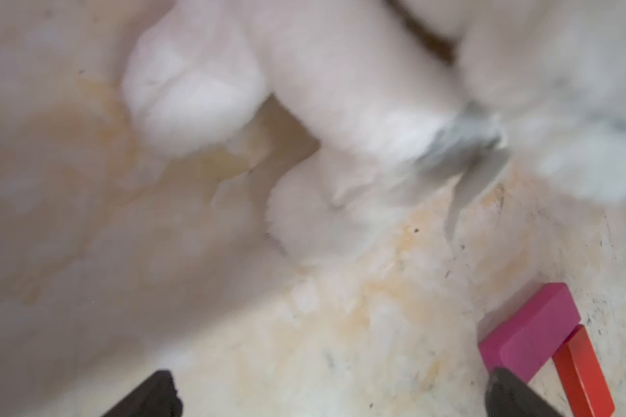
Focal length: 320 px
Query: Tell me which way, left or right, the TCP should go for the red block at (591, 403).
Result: right
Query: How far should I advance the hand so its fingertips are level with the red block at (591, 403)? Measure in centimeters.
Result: ~7.9 cm
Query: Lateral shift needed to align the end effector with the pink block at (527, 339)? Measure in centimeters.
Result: 12.8 cm to the right
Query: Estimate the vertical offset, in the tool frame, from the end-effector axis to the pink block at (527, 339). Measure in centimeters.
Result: 7.8 cm down
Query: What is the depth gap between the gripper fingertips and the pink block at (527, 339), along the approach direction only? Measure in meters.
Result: ~0.085 m
